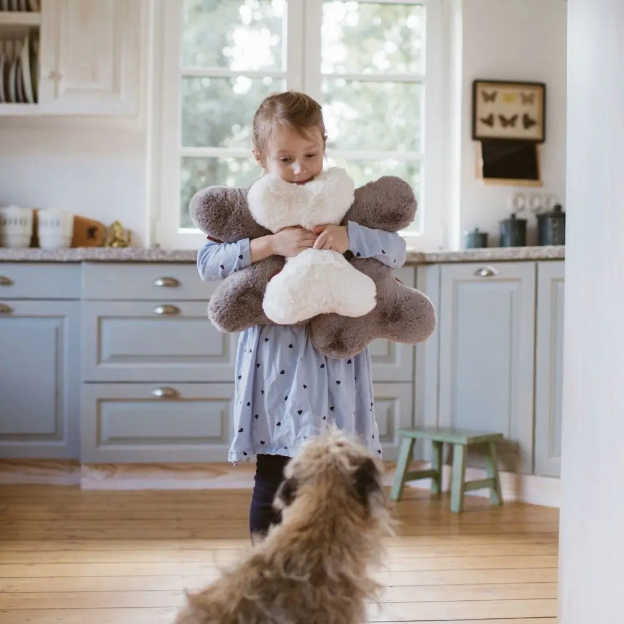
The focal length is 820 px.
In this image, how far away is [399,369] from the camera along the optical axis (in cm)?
309

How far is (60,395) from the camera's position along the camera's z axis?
3.10m

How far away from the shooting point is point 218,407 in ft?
10.0

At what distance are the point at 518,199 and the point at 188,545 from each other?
204 cm

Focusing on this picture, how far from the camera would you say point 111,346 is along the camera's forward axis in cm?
302

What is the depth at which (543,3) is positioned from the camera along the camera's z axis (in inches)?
138

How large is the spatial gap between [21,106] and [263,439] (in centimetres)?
232

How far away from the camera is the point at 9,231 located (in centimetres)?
329

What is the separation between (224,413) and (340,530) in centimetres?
219

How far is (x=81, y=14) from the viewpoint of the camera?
3.25m

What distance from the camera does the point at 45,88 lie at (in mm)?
3254

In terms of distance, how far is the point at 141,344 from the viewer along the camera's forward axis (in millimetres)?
3031

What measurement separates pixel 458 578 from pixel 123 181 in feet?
7.41

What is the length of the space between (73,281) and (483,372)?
5.13ft

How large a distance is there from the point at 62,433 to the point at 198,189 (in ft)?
3.94

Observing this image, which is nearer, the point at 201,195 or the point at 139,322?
the point at 201,195

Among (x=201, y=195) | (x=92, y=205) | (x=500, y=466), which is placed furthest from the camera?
(x=92, y=205)

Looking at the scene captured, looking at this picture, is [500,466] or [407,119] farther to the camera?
[407,119]

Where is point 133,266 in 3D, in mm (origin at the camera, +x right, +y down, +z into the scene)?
(-663, -168, 3025)

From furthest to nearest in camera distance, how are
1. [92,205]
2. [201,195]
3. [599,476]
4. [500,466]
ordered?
[92,205], [500,466], [201,195], [599,476]

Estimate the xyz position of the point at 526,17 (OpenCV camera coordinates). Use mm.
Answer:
(917, -1255, 3479)

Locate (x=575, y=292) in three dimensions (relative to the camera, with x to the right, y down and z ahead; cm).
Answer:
(39, -3, 120)

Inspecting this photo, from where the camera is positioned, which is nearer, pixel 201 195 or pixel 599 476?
pixel 599 476
